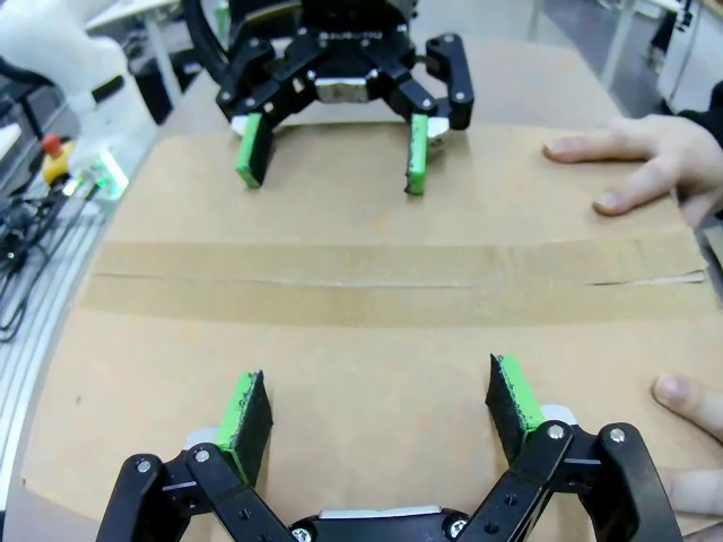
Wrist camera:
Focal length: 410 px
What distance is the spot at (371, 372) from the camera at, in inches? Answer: About 6.2 inches.
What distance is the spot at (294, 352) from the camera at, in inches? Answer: About 6.5 inches.
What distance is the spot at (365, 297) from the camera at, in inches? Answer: About 7.1 inches.
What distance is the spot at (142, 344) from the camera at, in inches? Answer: About 6.7 inches.
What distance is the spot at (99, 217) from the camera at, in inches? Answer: About 22.2 inches.
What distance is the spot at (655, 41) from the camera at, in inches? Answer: About 81.2 inches.
